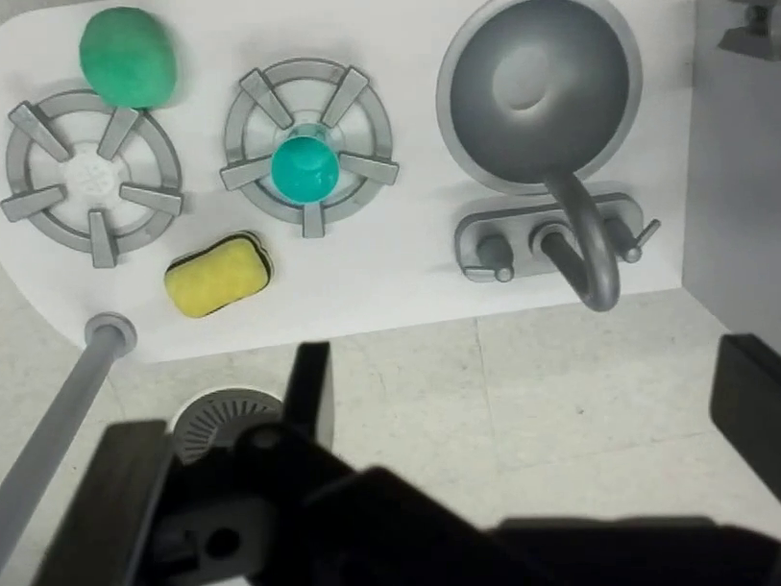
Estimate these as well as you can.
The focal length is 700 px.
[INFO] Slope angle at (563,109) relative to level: 29°
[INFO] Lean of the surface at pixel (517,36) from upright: 63°
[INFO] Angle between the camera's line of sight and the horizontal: 65°
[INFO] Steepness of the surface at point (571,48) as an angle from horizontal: 27°
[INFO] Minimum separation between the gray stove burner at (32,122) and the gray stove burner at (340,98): 0.036 m
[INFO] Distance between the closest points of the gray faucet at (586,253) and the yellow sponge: 0.210 m
